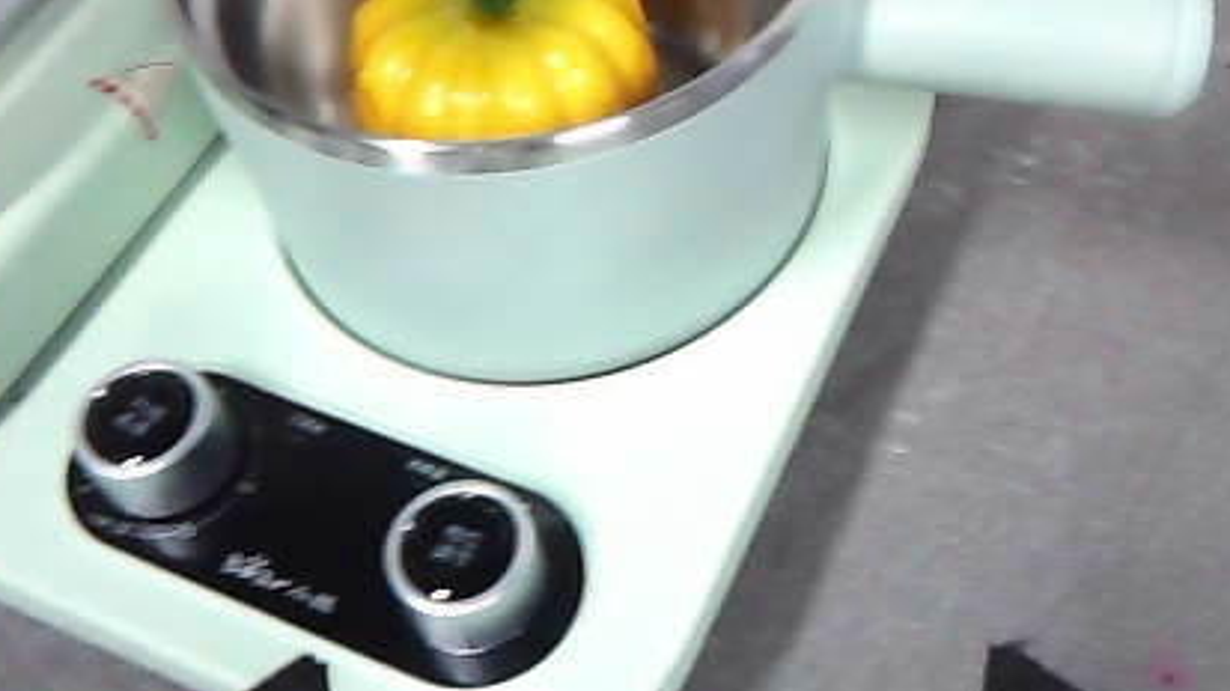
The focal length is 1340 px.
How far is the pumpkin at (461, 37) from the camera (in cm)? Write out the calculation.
Real size: about 7.7 cm
Edge pixels: (346, 54), (644, 11)
Size in pixels = sqrt((644 - 346)^2 + (54 - 11)^2) = 301 px
Distance = focal length * real size / size in pixels = 1340 * 7.7 / 301 = 34.3 cm
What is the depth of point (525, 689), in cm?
29.2
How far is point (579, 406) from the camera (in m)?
0.33
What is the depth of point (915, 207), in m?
0.43
